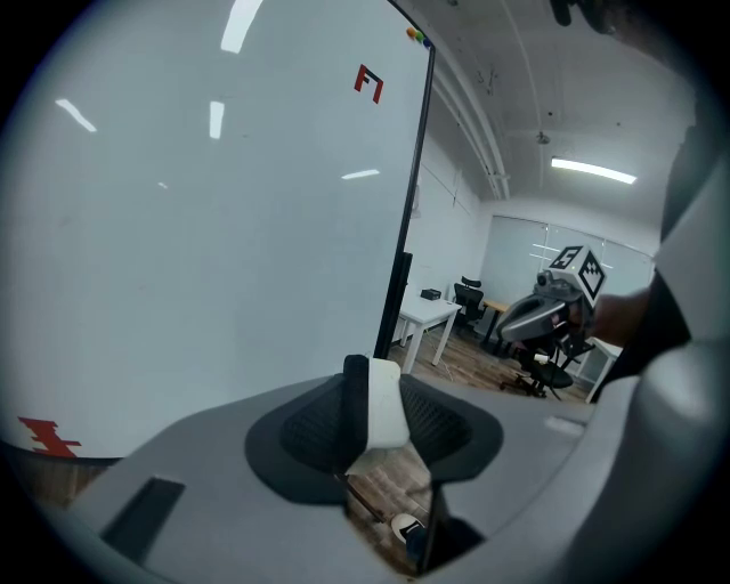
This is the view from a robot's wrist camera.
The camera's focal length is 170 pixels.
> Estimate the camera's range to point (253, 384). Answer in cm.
around 19 cm
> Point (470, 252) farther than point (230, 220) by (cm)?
around 292 cm
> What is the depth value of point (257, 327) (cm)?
around 18 cm
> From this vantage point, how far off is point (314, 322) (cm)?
around 23 cm
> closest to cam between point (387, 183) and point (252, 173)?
point (252, 173)
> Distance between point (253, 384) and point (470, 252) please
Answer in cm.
around 372 cm
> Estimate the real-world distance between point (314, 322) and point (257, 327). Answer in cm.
around 8 cm
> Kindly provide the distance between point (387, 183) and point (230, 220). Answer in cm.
around 22 cm
